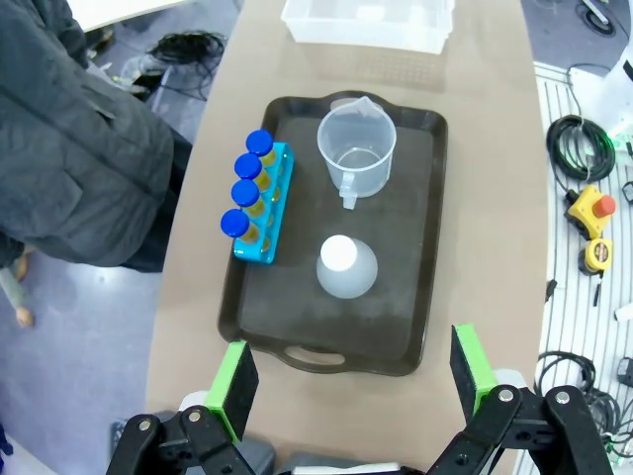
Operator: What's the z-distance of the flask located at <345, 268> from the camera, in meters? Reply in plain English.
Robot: Along the camera's viewing axis, the flask located at <345, 268> is 0.366 meters out.
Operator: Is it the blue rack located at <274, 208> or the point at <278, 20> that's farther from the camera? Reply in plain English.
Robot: Of the blue rack located at <274, 208> and the point at <278, 20>, the camera is farther from the point at <278, 20>.
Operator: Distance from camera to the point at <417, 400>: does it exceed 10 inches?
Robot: yes
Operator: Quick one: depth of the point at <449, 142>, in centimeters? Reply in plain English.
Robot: Measured from the camera, the point at <449, 142> is 52.6 centimeters away.
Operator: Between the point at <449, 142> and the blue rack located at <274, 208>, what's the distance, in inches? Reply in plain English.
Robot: The Euclidean distance from the point at <449, 142> to the blue rack located at <274, 208> measures 11.4 inches.
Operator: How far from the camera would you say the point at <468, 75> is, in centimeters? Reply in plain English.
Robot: Seen from the camera, the point at <468, 75> lies at a depth of 54.3 centimeters.
